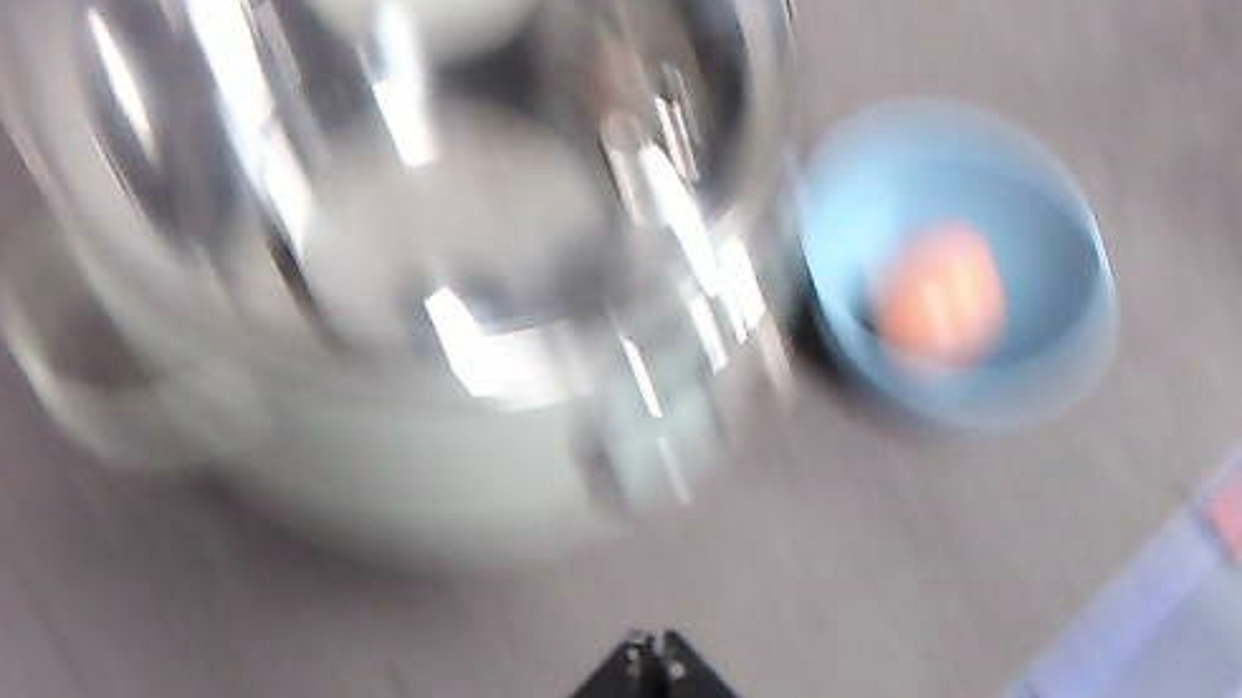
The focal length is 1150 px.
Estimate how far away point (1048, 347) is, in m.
0.44
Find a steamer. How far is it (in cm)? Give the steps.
Position in the image: (411, 441)
Opposite edges: (44, 198), (790, 198)
Apparent span = 790 - 44 = 746 px
Actual span ~ 21.6 cm
Distance from the camera = focal length * actual span / apparent span = 1150 * 21.6 / 746 = 33.3 cm
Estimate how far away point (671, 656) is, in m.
0.12
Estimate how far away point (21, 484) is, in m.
0.43
